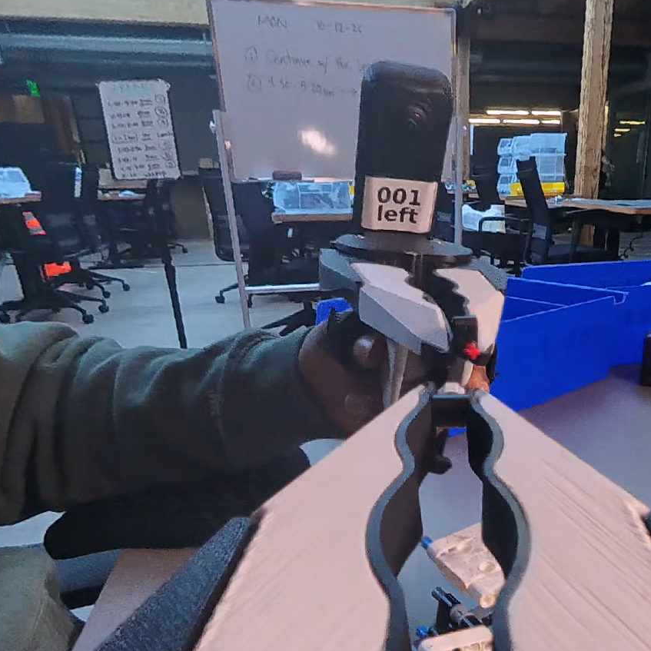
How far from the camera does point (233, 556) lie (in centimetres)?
8.7

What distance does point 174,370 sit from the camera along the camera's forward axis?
443 mm

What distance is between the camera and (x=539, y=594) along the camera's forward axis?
7.2 centimetres

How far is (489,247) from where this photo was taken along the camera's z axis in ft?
9.160

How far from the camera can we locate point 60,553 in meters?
0.435

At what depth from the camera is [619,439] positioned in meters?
0.518

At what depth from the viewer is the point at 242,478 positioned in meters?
0.463
